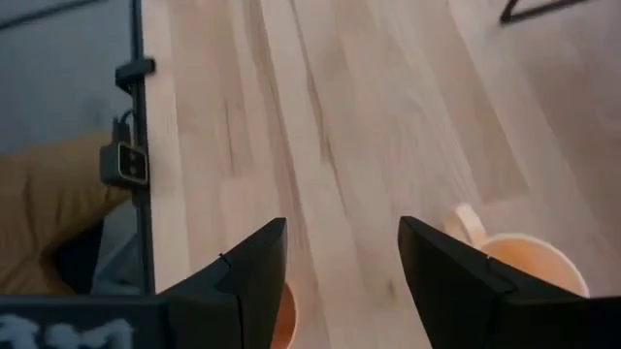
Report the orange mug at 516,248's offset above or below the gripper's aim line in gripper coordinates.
You'd move 0.077m down.
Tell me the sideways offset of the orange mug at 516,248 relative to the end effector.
Close to 0.143m to the right.
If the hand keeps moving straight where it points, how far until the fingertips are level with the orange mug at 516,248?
Around 0.103m forward.
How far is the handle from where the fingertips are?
About 0.181m.
